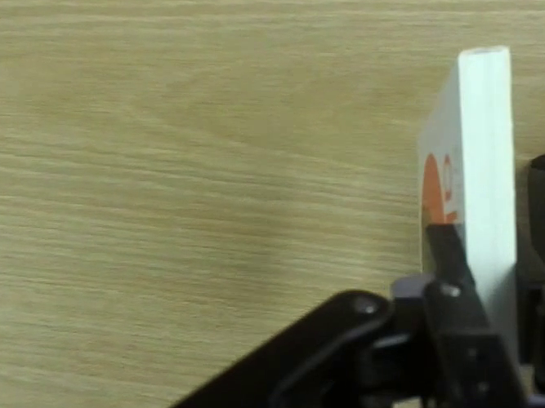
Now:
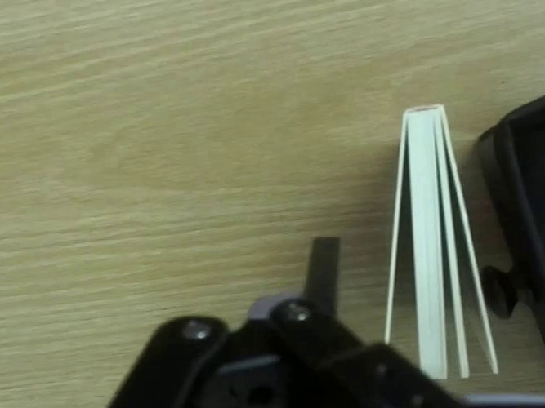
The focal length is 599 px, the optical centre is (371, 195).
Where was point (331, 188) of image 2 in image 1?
[383, 174]
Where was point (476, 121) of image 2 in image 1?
[534, 144]
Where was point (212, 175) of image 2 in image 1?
[275, 136]
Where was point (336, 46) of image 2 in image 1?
[419, 42]
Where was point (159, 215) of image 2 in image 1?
[219, 162]
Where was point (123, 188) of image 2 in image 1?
[191, 129]
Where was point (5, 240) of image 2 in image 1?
[73, 150]
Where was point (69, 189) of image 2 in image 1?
[141, 118]
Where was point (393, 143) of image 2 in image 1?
hidden
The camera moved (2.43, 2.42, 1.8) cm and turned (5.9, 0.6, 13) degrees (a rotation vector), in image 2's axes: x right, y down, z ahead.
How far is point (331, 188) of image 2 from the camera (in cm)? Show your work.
In image 1: (383, 174)
Lens distortion: small
Corrected for the turn = (383, 174) rotated by (-5.9, -0.6, -13) degrees = (379, 234)
Disparity in x = 379 - 331 = 48 px
Pixels from centre = 379 - 371 = 8 px
Depth = (focal length * move right - pixels from centre * move ahead) / disparity = (599 * 2.43 - 8 * 1.8) / 48 = (1455.57 - 14.4) / 48 = 1441.17 / 48 = 30.0 cm
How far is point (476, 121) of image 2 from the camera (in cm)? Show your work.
In image 1: (534, 144)
Lens distortion: small
Corrected for the turn = (534, 144) rotated by (-5.9, -0.6, -13) degrees = (518, 171)
Disparity in y = 171 - 121 = 50 px
Pixels from centre = 171 - 195 = -24 px
Depth = (focal length * move down - pixels from centre * move ahead) / disparity = (599 * 2.42 - (-24) * 1.8) / 50 = (1449.58 - (-43.2)) / 50 = 1492.78 / 50 = 29.9 cm
